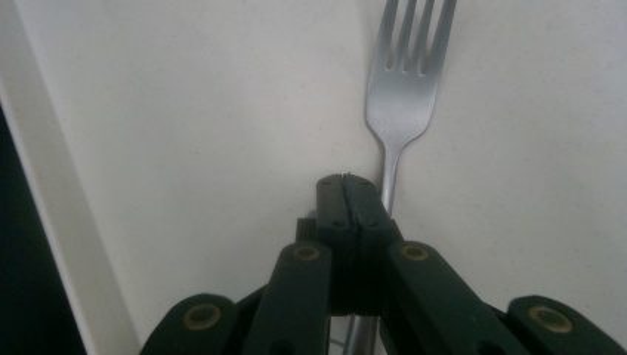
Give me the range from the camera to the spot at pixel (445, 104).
Around 11.3 centimeters
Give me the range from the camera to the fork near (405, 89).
Around 11.5 centimeters
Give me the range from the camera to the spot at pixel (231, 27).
Around 12.4 centimeters
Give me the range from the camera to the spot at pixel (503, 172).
Around 10.9 centimeters
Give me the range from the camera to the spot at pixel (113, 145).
Around 12.5 centimeters
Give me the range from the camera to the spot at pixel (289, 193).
Around 11.6 centimeters
